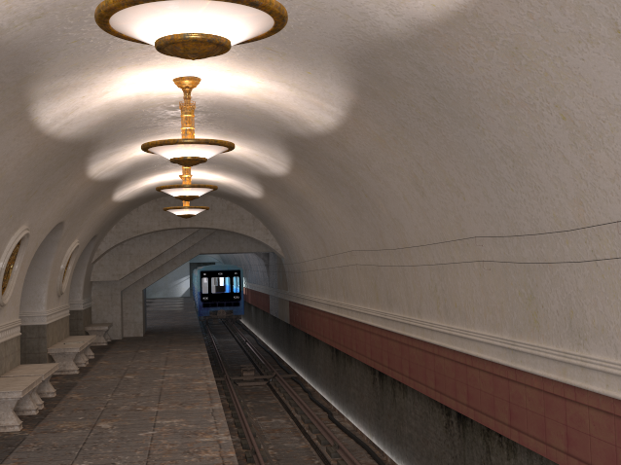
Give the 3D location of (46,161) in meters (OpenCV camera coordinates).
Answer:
(-3.29, -0.88, 10.69)

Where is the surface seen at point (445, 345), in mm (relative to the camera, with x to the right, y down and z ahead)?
(1525, 1281, 9823)

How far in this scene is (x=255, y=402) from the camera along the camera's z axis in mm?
19881

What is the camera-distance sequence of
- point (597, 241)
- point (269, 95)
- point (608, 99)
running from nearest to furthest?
point (608, 99), point (597, 241), point (269, 95)

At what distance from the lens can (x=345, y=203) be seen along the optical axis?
42.3ft

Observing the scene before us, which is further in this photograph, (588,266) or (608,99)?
(588,266)

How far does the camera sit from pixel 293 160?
13.1 m

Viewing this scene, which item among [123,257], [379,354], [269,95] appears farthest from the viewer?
[123,257]

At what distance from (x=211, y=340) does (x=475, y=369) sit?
26.1 meters

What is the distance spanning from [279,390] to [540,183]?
14945mm

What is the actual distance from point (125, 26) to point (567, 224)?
3514mm

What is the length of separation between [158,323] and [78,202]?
16.8 meters

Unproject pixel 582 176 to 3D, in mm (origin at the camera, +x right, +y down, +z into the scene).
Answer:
(1804, -372, 5731)

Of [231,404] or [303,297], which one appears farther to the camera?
[303,297]

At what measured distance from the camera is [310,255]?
62.3ft

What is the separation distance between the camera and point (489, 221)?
774 centimetres

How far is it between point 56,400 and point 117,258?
11.1 metres

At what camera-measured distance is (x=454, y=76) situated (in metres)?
6.33

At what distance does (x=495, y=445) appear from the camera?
870 cm

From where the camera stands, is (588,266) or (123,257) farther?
(123,257)

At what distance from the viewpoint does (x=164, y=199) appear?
2344 centimetres

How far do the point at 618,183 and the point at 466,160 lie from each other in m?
2.19

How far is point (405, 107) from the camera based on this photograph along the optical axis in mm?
7640
